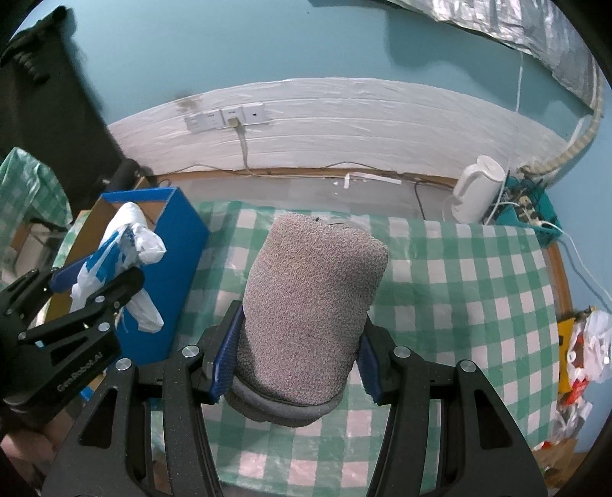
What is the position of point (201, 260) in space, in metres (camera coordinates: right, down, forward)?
(-0.147, 0.021, 0.350)

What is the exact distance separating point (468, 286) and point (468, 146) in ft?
2.248

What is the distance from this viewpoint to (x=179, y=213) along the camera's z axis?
297 millimetres

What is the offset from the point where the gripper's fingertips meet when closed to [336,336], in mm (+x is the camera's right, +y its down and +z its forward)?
(15, -2, -42)

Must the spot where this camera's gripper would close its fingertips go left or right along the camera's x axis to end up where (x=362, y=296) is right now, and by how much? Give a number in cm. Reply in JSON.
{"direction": "right", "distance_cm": 2.5}

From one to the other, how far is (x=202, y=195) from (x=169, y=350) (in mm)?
836

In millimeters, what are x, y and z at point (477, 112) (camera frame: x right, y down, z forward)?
(615, -458, 521)

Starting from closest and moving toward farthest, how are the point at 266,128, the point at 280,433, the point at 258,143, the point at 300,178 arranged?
1. the point at 280,433
2. the point at 266,128
3. the point at 258,143
4. the point at 300,178

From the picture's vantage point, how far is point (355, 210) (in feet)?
2.739

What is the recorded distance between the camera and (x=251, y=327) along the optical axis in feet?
0.304

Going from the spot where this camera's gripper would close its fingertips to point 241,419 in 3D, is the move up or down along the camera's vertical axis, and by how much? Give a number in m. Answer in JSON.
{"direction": "down", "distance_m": 0.173}

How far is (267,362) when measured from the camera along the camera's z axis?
0.087 m

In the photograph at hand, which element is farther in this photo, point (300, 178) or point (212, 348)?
point (300, 178)

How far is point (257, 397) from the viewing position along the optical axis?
0.084 meters

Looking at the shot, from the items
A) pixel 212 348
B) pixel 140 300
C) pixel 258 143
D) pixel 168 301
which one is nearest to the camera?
pixel 212 348

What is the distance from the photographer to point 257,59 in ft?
1.797

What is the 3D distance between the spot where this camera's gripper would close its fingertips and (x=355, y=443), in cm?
22.1

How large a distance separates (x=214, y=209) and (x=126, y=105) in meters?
0.854

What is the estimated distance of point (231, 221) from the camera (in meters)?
0.370

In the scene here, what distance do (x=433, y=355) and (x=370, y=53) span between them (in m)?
0.736

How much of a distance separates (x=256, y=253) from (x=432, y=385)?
30.1 cm

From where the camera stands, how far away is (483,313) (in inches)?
10.32

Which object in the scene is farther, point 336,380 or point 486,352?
point 486,352

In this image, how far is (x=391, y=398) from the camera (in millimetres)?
62

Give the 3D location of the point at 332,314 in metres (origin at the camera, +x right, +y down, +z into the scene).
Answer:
(0.014, 0.025, 0.087)

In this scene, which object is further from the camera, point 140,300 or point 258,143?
point 258,143

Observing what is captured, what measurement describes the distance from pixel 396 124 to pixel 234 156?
2.139 feet
